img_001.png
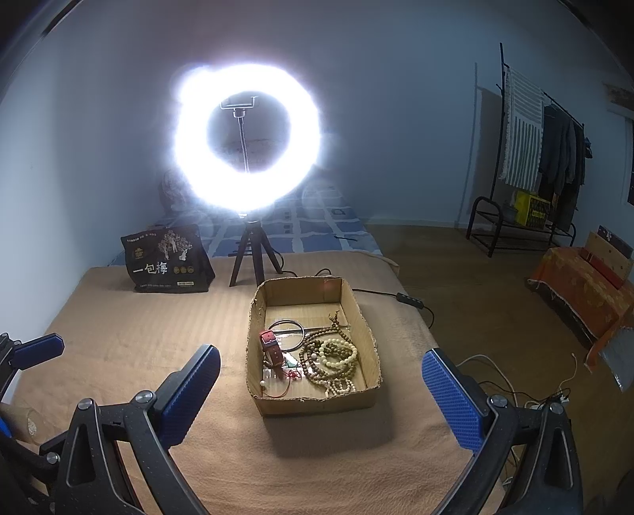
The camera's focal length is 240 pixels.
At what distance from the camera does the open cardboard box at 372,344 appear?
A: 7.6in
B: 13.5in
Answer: B: 13.5in
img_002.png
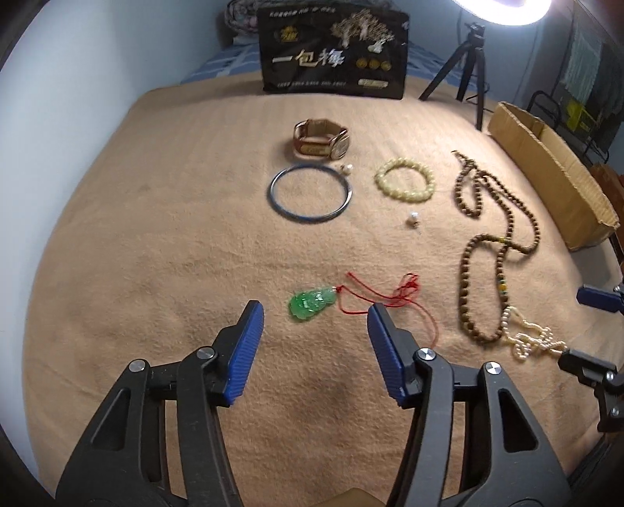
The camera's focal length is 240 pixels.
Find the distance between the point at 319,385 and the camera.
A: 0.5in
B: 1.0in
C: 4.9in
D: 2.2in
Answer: C: 4.9in
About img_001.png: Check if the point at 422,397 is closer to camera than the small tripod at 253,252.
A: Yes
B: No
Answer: A: Yes
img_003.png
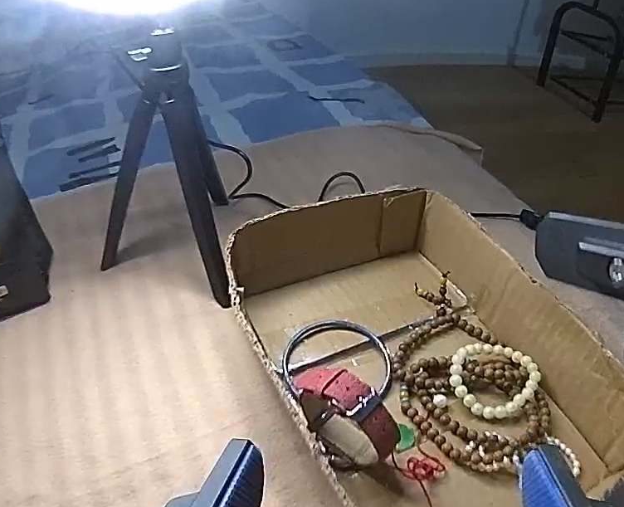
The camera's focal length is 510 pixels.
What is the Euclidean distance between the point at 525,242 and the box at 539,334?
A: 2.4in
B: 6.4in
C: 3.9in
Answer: B: 6.4in
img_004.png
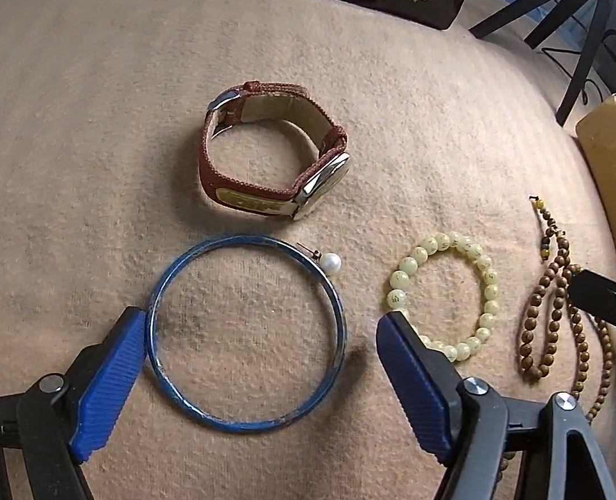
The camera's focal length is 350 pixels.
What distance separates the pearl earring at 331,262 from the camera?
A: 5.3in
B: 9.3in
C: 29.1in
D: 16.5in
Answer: A: 5.3in
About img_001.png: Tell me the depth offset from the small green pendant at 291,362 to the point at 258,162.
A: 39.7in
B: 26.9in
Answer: B: 26.9in
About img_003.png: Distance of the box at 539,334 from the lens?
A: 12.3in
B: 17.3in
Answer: A: 12.3in
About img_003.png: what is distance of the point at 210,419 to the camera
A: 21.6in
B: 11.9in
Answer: B: 11.9in
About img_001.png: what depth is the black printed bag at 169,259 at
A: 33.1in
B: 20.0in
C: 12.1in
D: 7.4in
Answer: B: 20.0in
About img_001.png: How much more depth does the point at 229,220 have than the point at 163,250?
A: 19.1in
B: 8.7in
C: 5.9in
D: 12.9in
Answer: A: 19.1in
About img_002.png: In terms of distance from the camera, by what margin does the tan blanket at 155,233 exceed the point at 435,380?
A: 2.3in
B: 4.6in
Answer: B: 4.6in
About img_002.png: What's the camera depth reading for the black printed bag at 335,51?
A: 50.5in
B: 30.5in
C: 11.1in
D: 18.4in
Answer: C: 11.1in
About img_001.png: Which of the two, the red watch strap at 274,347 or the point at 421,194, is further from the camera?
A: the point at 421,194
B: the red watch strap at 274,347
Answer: A: the point at 421,194
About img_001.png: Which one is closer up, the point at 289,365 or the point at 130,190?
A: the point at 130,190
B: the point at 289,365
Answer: B: the point at 289,365
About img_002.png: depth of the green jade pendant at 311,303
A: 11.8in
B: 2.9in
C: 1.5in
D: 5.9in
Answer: D: 5.9in
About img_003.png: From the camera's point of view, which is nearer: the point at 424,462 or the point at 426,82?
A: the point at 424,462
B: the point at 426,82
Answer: A: the point at 424,462
